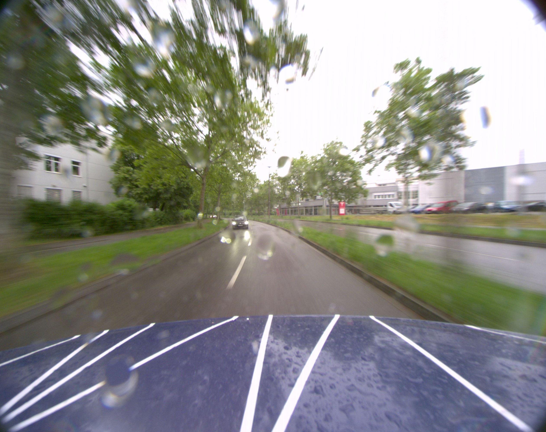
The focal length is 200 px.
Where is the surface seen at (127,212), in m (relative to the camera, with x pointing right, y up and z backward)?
(-13.47, 0.30, -18.02)

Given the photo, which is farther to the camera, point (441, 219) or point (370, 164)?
point (441, 219)

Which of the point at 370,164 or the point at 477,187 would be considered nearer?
the point at 370,164

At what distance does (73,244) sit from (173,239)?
546 centimetres

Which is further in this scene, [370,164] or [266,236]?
[370,164]

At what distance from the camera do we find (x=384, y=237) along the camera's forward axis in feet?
40.2

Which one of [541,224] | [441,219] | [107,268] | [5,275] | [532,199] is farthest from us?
[532,199]

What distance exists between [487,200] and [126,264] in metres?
64.9

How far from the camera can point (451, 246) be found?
127 inches

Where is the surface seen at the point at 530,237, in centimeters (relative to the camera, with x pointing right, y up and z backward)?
(1070, -91, -831)

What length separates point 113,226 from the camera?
16.4 m

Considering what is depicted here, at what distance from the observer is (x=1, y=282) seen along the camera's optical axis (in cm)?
410

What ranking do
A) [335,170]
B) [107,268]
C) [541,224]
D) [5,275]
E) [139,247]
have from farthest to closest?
1. [335,170]
2. [541,224]
3. [139,247]
4. [107,268]
5. [5,275]

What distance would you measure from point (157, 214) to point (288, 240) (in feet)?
71.7

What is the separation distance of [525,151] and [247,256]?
24.0 metres

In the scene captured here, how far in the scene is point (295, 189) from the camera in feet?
147

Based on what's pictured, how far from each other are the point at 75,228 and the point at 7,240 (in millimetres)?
10533

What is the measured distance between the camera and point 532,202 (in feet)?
134

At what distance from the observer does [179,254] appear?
8.87 metres

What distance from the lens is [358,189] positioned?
2709 centimetres

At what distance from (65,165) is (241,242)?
28.6m

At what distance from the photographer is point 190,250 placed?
33.1ft

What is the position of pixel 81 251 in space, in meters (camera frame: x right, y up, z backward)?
(-8.17, -1.51, -8.30)
